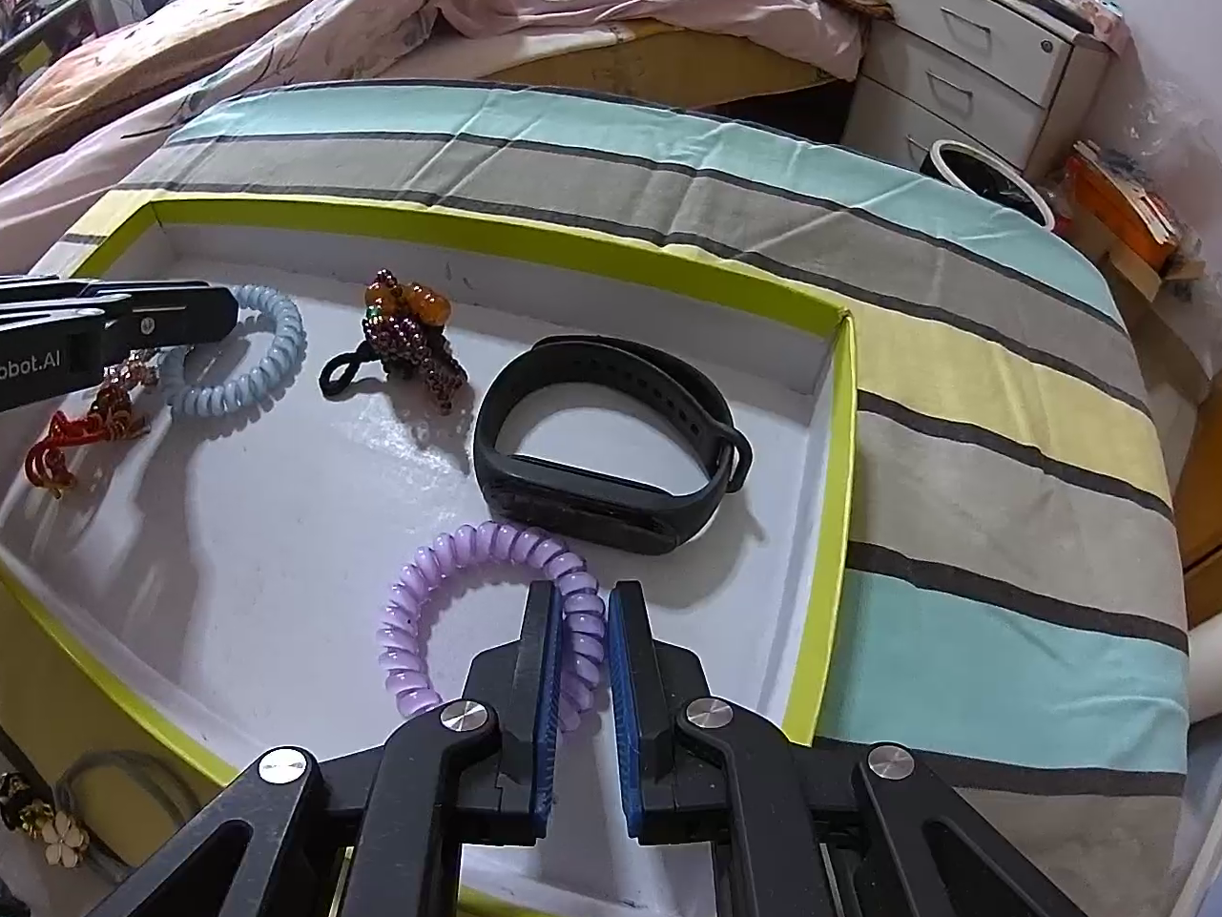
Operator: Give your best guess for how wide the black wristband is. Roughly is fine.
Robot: 7 centimetres
